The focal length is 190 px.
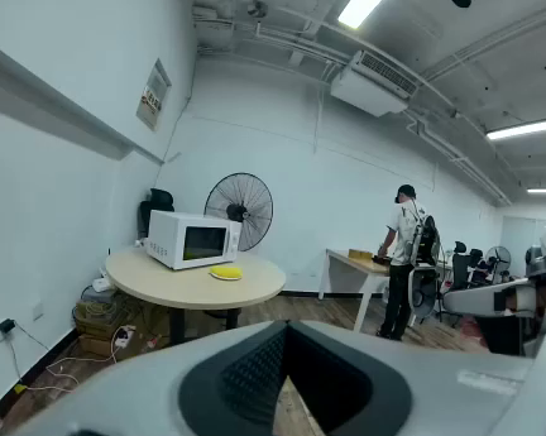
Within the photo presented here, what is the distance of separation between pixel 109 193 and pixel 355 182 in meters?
2.939

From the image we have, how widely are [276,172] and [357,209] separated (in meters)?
1.323

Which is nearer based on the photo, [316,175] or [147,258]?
[147,258]

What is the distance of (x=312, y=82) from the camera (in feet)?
8.181

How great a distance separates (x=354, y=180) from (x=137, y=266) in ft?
9.065

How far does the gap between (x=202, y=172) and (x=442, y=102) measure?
374.4cm

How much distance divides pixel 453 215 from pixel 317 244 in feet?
11.296

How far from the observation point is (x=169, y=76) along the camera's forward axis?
5.142ft

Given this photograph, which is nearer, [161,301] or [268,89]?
[161,301]

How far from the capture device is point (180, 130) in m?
2.154

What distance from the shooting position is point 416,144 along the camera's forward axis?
115.82 inches

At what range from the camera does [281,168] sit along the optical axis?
2449 mm

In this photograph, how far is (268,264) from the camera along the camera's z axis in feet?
4.227

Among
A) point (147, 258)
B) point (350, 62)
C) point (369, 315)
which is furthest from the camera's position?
point (369, 315)

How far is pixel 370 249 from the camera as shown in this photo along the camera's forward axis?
2791 millimetres

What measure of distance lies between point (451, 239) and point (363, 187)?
2.830 metres

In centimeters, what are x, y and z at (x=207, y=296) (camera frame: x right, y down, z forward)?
(-24.5, 28.9, 66.0)

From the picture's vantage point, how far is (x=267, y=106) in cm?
238.4

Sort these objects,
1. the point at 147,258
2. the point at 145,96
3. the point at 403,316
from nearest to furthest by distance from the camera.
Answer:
the point at 147,258 → the point at 145,96 → the point at 403,316

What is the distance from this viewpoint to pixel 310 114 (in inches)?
98.84

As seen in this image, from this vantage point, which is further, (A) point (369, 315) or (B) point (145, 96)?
(A) point (369, 315)

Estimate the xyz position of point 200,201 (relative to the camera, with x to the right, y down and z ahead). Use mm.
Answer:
(-879, -204, 2243)

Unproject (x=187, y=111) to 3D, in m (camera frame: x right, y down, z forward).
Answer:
(-1.082, -1.350, 2.167)
